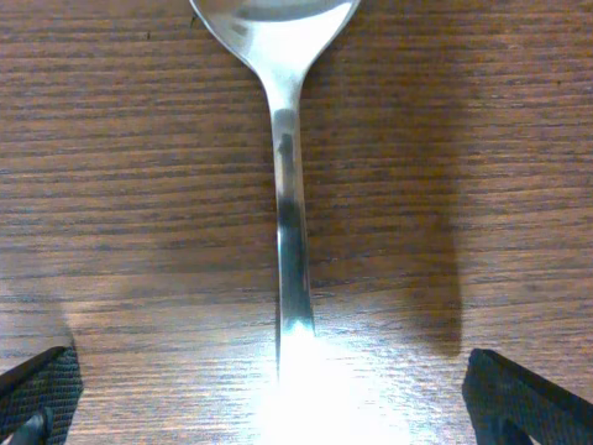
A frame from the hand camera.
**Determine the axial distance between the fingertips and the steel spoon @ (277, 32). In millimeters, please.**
16

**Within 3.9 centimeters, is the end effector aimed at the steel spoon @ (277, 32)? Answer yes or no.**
no

